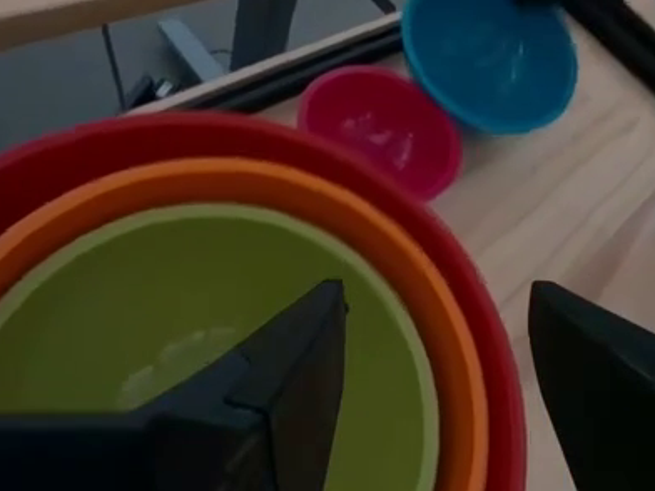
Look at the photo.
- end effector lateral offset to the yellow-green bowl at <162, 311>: Left: 0.129 metres
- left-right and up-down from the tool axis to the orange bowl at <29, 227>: Left: 0.163 metres, down: 0.024 metres
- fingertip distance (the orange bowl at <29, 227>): 0.197 metres
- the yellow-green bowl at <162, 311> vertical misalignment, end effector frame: Down: 0.082 metres
